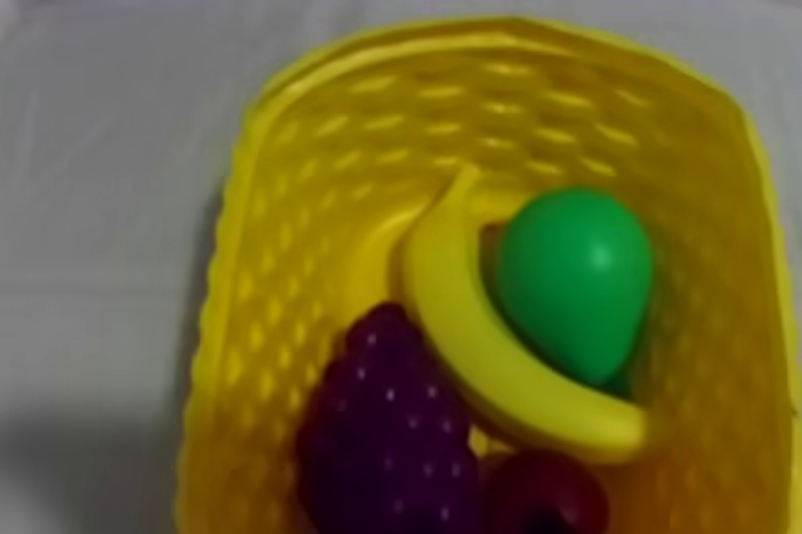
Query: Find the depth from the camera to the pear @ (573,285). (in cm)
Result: 28.6 centimeters.
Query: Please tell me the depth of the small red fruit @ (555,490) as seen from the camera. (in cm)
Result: 27.0 centimeters.
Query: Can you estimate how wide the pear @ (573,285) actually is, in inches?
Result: 2.7 inches.
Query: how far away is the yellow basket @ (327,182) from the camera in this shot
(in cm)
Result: 30.1 centimeters.
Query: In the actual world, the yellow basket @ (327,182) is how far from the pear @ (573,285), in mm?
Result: 115 millimeters.
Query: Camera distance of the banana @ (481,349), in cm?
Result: 29.2 centimeters.
